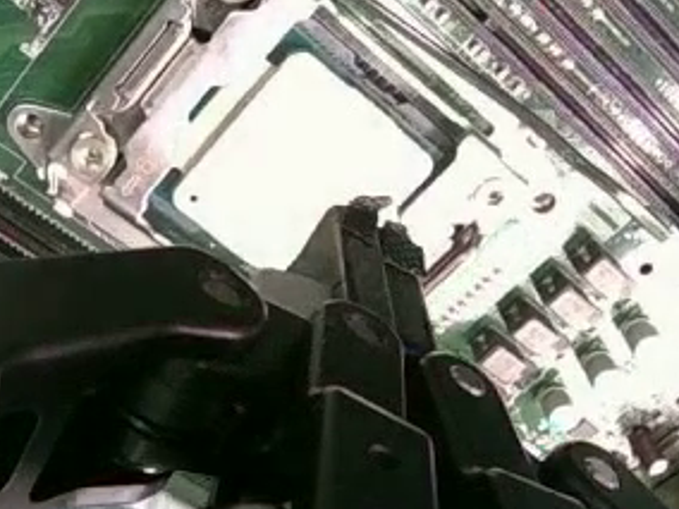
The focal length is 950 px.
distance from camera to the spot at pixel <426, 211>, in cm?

20.0 centimetres

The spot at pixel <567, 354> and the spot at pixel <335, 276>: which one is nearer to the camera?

the spot at pixel <335, 276>

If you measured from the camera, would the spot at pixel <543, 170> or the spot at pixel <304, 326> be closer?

the spot at pixel <304, 326>

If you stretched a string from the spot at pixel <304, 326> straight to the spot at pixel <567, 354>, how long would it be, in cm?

12.3 centimetres

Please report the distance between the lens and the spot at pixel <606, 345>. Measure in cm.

23.2 centimetres

